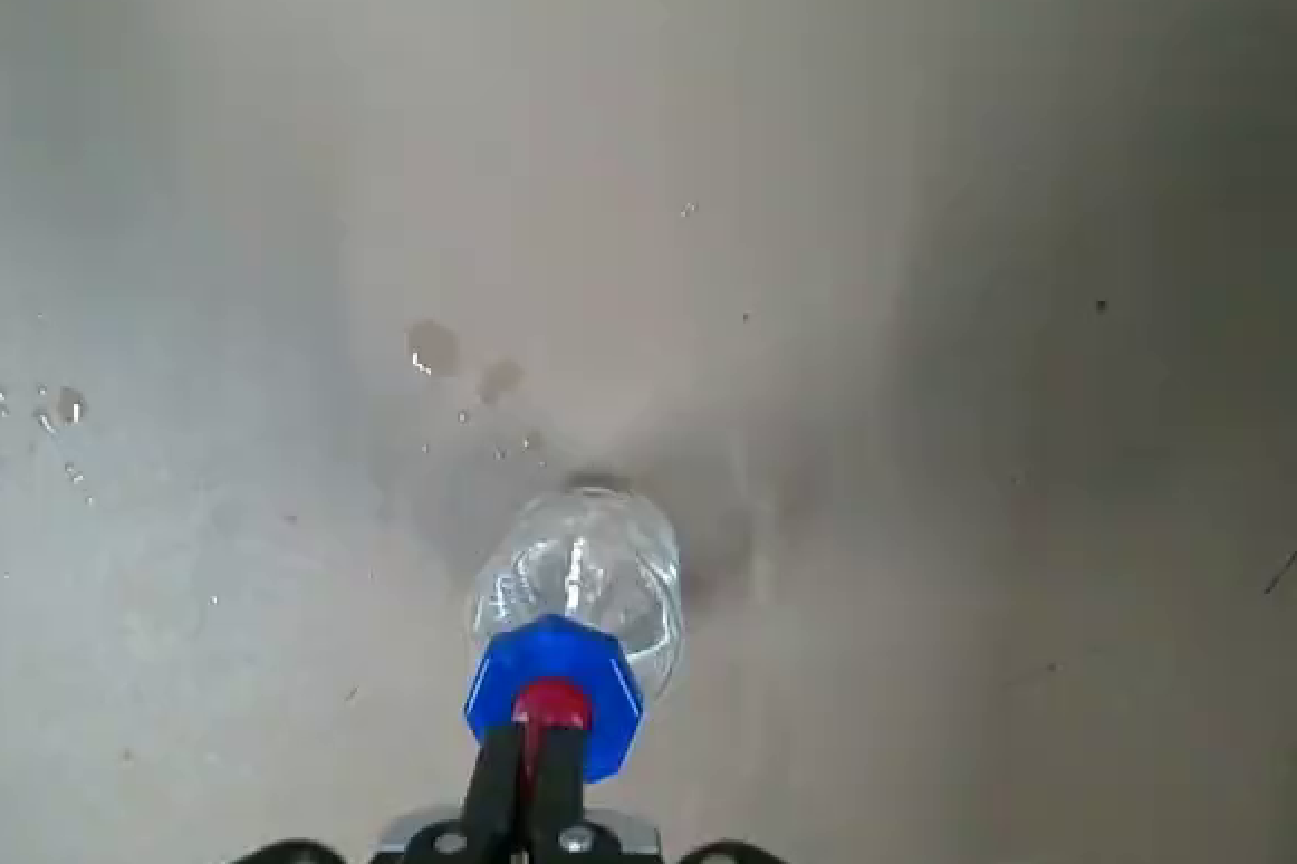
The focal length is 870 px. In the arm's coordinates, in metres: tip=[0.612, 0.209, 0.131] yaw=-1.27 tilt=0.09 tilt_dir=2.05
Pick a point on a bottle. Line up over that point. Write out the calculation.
Bottle: pixel (588, 574)
Where the gripper would land: (595, 584)
Error right in the image ~ 0.004 m
Error up in the image ~ 0.019 m
Image right, in the arm's axes = (cos(yaw), sin(yaw)) = (cos(-1.27), sin(-1.27)) = (0.296, -0.955)
Image up, in the arm's axes = (-sin(yaw), cos(yaw)) = (0.955, 0.296)
Move = error right * image right + error up * image up = 0.004 * (0.296, -0.955) + 0.019 * (0.955, 0.296) = (0.019, 0.002) m
Goal = tip + move = (0.612, 0.209) + (0.019, 0.002) = (0.631, 0.211) m
Distance to move = sqrt(0.019**2 + 0.002**2) = 0.019 m
Lined up already (within 0.02 m)? 0.019 < 0.02, so yes
